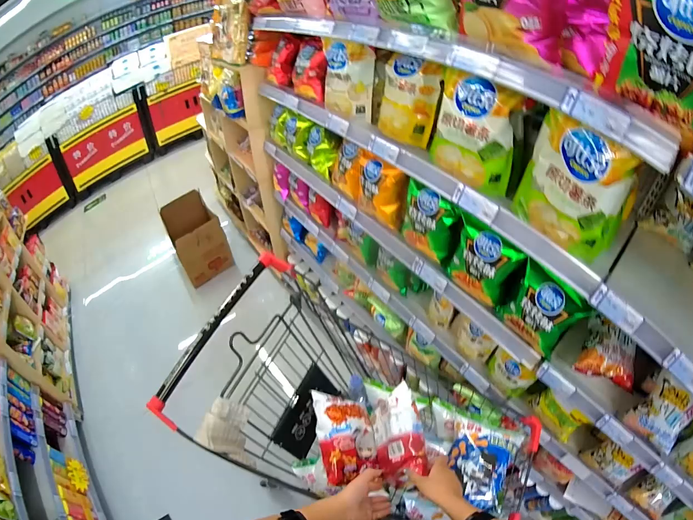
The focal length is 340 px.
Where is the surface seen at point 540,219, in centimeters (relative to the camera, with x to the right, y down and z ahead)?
(30.6, -7.1, 48.1)

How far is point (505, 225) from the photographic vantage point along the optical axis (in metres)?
0.538

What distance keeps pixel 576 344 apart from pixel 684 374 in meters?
0.294

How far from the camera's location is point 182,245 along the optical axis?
1.772 m

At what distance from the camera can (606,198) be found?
1.212 feet

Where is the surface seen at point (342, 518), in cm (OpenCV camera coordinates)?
(-2.2, 36.8, 39.0)

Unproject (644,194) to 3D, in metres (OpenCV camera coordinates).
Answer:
(0.682, -0.174, 0.563)

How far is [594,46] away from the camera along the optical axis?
349mm

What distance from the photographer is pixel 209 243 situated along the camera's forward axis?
192.2 centimetres

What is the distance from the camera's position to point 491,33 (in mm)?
382

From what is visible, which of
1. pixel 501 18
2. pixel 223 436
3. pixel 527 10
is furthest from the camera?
pixel 223 436

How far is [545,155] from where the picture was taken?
437mm

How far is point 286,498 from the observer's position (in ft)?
3.863

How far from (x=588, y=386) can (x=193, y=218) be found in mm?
2255

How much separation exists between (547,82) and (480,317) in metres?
0.518

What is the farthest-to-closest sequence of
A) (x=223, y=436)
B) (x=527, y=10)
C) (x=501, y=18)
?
(x=223, y=436) → (x=501, y=18) → (x=527, y=10)

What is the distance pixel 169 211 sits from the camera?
78.24 inches

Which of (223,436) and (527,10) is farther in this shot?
(223,436)

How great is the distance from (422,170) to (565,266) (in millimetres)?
326

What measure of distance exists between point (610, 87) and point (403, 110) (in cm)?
44.5

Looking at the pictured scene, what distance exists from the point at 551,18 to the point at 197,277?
2050 mm
